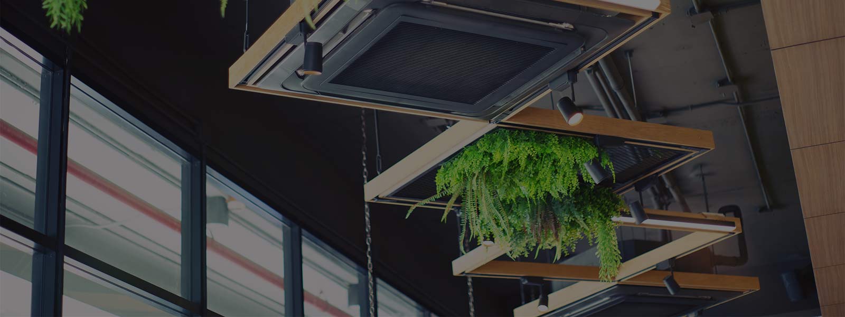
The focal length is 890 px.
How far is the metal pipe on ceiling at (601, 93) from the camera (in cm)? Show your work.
Edges: (588, 68), (613, 118)
Physical span ≈ 38.3 cm
Span in pixels = √((613 - 588)² + (118 - 68)²) = 56 px
Depth = focal length · physical span / span in pixels = 890 · 38.3 / 56 = 608.7 cm
